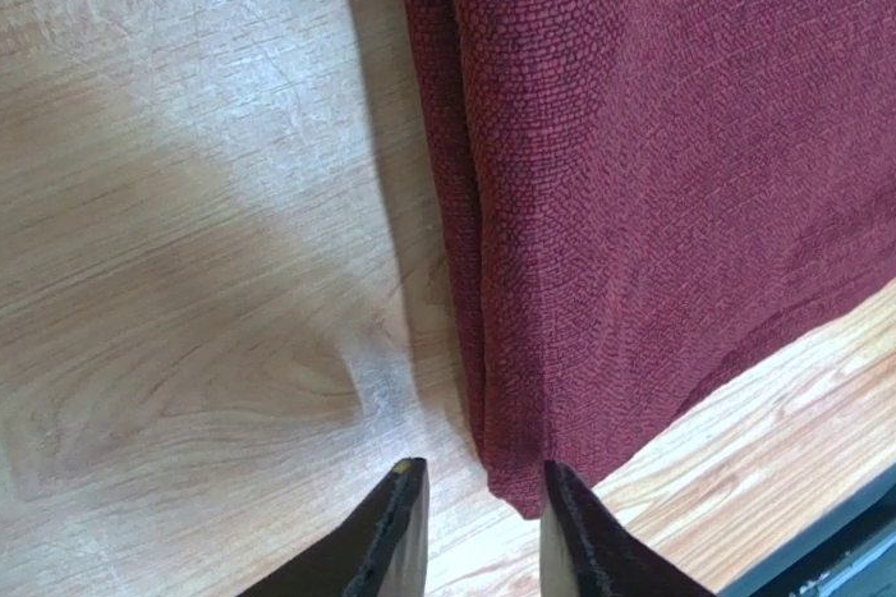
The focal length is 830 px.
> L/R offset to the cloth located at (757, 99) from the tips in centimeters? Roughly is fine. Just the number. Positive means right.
5
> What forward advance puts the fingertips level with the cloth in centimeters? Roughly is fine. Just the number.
6
